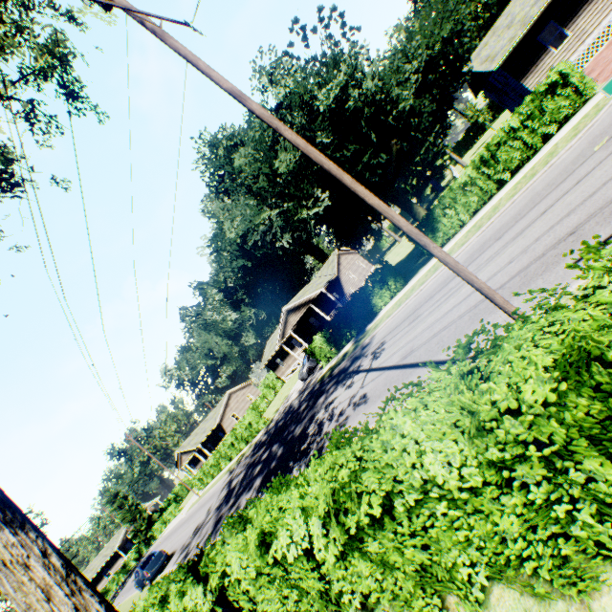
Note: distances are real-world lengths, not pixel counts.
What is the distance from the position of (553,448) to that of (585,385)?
0.48 meters

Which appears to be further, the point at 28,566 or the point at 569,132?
the point at 569,132

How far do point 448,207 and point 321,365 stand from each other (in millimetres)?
16370

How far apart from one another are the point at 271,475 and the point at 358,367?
6.94m

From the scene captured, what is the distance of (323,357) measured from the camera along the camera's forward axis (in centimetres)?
2439

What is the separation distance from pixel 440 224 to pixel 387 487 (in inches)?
686

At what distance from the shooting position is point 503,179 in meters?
15.5

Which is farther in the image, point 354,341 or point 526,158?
point 354,341

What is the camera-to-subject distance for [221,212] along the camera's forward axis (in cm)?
5950

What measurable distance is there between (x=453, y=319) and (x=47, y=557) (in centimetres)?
1003

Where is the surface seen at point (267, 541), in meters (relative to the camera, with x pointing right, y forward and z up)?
(-0.60, 4.72, -3.64)

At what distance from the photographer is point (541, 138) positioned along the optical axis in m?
14.4

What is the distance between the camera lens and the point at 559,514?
231 cm

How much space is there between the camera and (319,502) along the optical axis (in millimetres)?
3529

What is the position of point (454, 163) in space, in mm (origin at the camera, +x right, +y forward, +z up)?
(31100, 64000, 29700)

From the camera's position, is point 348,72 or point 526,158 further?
point 526,158

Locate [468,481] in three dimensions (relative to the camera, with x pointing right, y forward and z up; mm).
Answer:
(1402, 2646, -1518)

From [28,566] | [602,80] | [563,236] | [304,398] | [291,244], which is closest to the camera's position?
[28,566]

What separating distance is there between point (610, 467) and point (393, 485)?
1753 millimetres

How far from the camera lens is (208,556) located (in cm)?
595

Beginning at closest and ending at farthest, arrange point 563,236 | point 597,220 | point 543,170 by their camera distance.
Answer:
point 597,220 → point 563,236 → point 543,170

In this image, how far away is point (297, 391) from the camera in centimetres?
2909

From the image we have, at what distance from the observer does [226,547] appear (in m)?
5.23
